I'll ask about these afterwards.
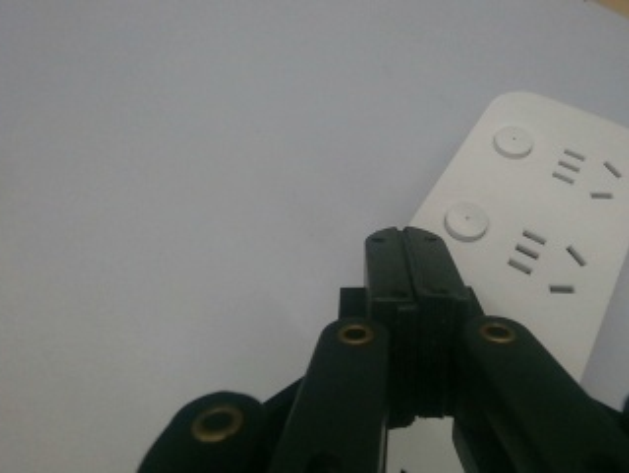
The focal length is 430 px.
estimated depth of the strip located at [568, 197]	6 inches.
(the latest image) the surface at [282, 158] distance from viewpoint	8 inches.
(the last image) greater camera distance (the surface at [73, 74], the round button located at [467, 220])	The surface at [73, 74].
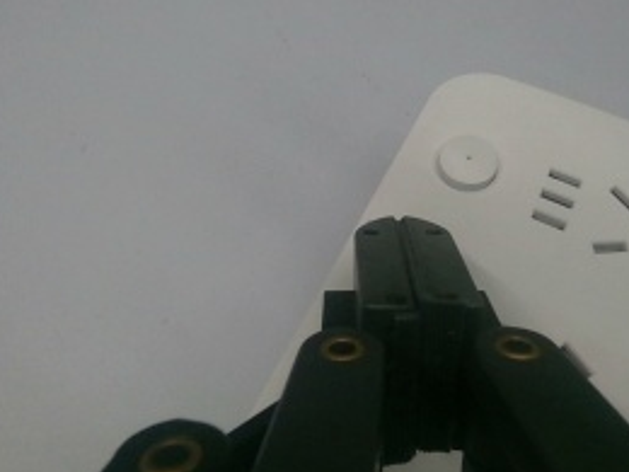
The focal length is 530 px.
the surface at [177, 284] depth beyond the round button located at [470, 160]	1 inch.
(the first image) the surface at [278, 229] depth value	7 inches.
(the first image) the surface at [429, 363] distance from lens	3 inches.
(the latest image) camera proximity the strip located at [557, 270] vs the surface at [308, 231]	The strip located at [557, 270].
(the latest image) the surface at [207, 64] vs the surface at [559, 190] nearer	The surface at [559, 190].
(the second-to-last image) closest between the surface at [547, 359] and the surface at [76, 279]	The surface at [547, 359].
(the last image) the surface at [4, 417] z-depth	5 inches.
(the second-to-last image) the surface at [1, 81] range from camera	10 inches.
